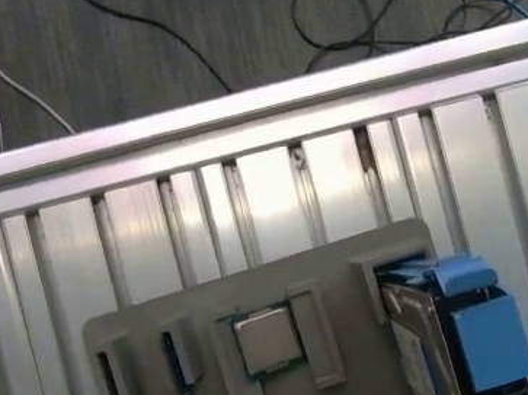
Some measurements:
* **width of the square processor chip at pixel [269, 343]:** 31 mm
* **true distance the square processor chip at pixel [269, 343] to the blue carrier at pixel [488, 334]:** 163 mm
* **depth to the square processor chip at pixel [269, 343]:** 321 mm
